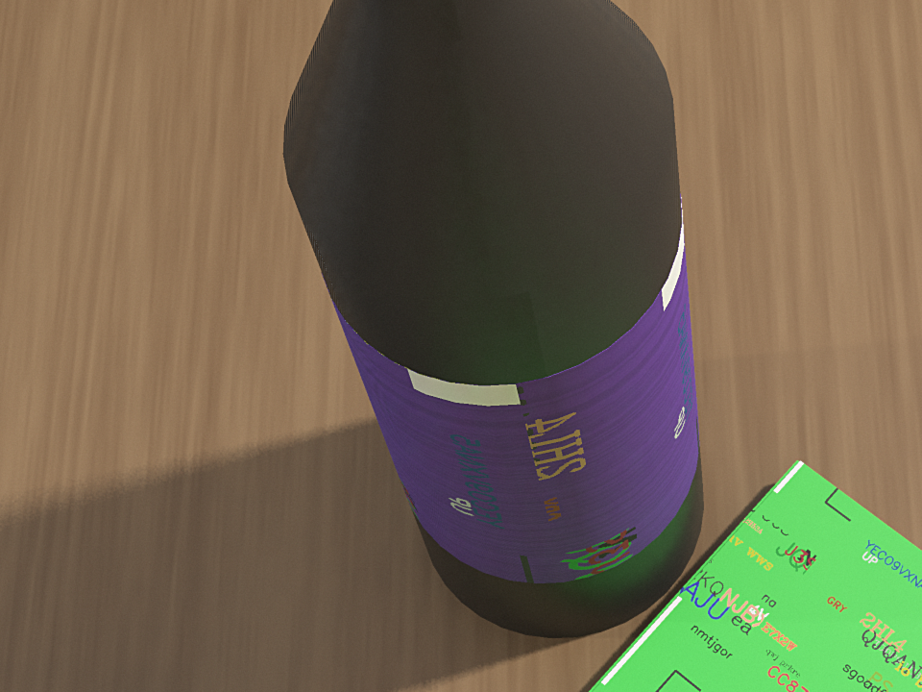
How far off is point [40, 37] from whoever took this picture?
Options: 66.1 inches | 26.9 inches | 42.2 inches | 103.8 inches
Answer: 26.9 inches
Seen from the camera, which is farther off, point [328, 210] or point [253, 605]?
Options: point [328, 210] | point [253, 605]
Answer: point [253, 605]
Point [7, 581] closer than 10 inches to the lens?
Options: Yes | No
Answer: No
How far off is point [553, 567] from whoever took this picture?
Options: 5.1 inches | 8.1 inches | 20.8 inches | 13.0 inches
Answer: 20.8 inches
